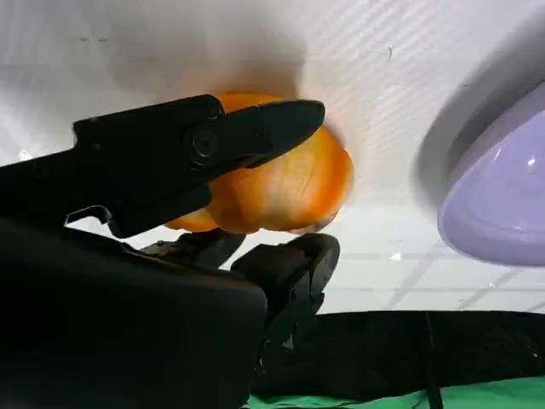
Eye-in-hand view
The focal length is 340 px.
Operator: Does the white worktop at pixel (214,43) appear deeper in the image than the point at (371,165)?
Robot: no
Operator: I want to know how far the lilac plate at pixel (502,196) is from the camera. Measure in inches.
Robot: 7.5 in
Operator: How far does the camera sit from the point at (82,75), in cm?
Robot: 14.0 cm
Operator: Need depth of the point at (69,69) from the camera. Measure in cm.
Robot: 13.8 cm
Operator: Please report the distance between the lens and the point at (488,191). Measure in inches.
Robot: 7.4 in
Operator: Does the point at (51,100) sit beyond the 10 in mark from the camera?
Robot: no
